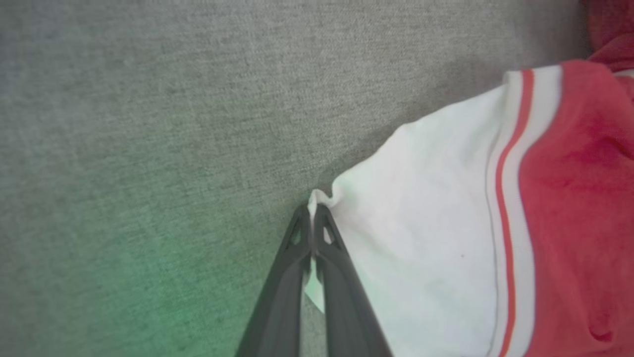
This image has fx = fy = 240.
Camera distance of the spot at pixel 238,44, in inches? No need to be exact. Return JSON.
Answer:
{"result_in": 3}
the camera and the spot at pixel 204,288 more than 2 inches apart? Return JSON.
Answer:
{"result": true}
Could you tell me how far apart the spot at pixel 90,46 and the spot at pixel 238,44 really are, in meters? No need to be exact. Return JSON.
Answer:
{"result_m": 0.05}
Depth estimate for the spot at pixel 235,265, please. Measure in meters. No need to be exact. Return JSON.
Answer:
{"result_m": 0.09}
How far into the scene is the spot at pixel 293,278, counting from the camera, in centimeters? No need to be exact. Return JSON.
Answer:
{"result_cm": 7}
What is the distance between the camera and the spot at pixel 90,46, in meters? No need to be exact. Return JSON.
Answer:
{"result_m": 0.07}
